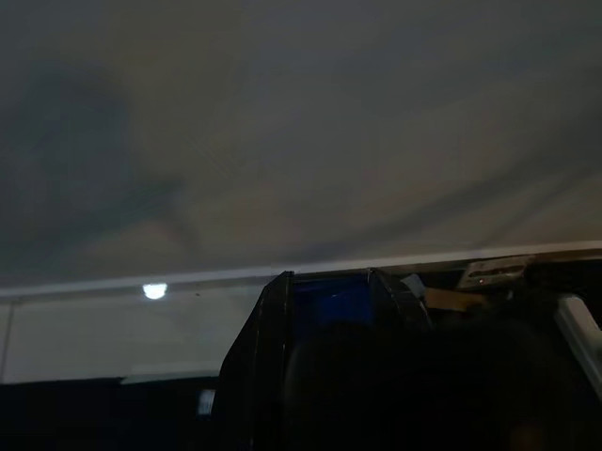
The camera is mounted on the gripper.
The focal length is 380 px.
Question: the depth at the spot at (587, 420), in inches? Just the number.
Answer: 2.8

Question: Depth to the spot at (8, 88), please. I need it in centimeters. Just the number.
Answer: 19.6

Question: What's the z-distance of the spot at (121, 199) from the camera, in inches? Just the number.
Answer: 12.7

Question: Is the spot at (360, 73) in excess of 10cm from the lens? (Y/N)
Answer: Y

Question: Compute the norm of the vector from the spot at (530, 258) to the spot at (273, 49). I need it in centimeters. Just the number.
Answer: 57.0

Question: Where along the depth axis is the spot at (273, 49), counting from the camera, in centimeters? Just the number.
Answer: 18.2

